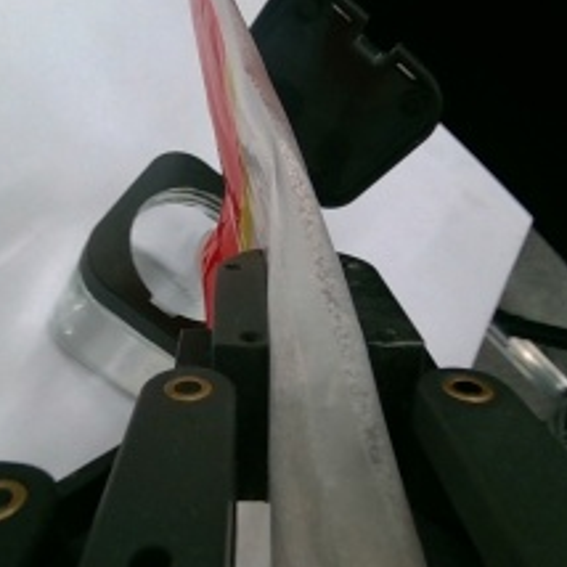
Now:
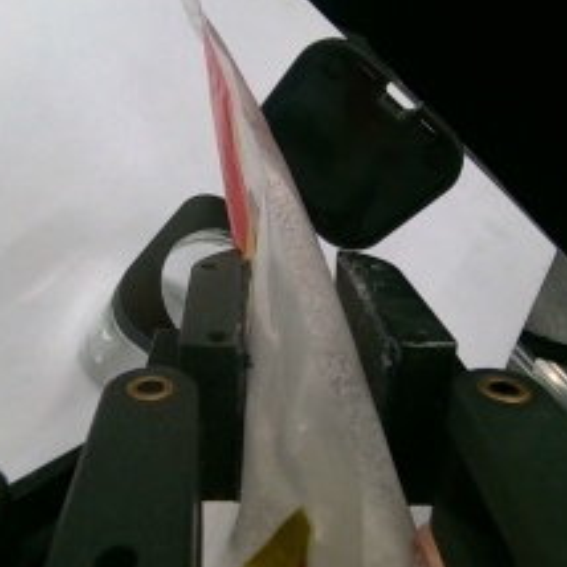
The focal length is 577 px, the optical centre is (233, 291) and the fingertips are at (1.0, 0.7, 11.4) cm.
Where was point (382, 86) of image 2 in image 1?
[358, 28]
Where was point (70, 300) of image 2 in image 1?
[37, 270]
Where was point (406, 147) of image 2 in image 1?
[382, 94]
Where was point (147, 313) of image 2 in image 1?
[116, 275]
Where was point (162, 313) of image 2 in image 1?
[133, 275]
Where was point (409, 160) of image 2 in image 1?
[385, 108]
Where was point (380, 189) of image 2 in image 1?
[355, 142]
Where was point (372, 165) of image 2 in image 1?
[348, 114]
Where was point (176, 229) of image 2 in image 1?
[144, 188]
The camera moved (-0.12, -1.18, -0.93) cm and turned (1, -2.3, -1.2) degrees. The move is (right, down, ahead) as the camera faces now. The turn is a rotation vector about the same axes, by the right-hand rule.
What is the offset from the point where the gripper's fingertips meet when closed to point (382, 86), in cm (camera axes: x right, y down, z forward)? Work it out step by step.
In image 1: (358, 28)
Lens distortion: small
Corrected for the turn = (358, 28) rotated by (-1, 2.3, 1.2) degrees = (387, 40)
Disparity in y = 40 - 86 = -46 px
Pixels from centre = 40 - 291 = -251 px
Depth = (focal length * move down - pixels from centre * move ahead) / disparity = (577 * (-1.18) - (-251) * (-0.93)) / (-46) = (-680.86 - 233.43) / (-46) = -914.29 / (-46) = 19.9 cm
Right of the camera = (x - centre x) * depth / focal length = (382 - 233) * 19.9 / 577 = 5.1 cm
Down from the camera = (y - centre y) * depth / focal length = (86 - 291) * 19.9 / 577 = -7.1 cm
From the fingertips = (right, down, depth) - fingertips = (5.1, -7.1, 19.9) - (1.0, 0.7, 11.4) = (4.1, -7.8, 8.5) cm
Is that point where the fingertips would close? no
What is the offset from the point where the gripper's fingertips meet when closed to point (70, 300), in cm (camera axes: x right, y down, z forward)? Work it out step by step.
In image 1: (37, 270)
Lens distortion: small
Corrected for the turn = (37, 270) rotated by (-1, 2.3, 1.2) degrees = (63, 276)
Disparity in y = 276 - 300 = -24 px
Pixels from centre = 276 - 291 = -15 px
Depth = (focal length * move down - pixels from centre * move ahead) / disparity = (577 * (-1.18) - (-15) * (-0.93)) / (-24) = (-680.86 - 13.95) / (-24) = -694.81 / (-24) = 29.0 cm
Right of the camera = (x - centre x) * depth / focal length = (70 - 233) * 29.0 / 577 = -8.2 cm
Down from the camera = (y - centre y) * depth / focal length = (300 - 291) * 29.0 / 577 = 0.5 cm
From the fingertips = (right, down, depth) - fingertips = (-8.2, 0.5, 29.0) - (1.0, 0.7, 11.4) = (-9.2, -0.2, 17.6) cm
Is that point where the fingertips would close? no
